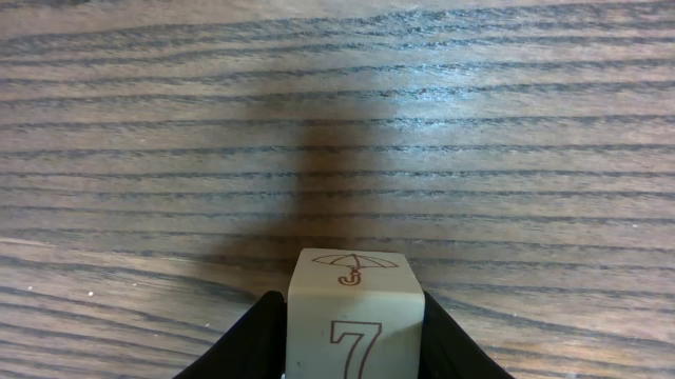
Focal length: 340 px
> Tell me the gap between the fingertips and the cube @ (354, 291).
2.2 cm
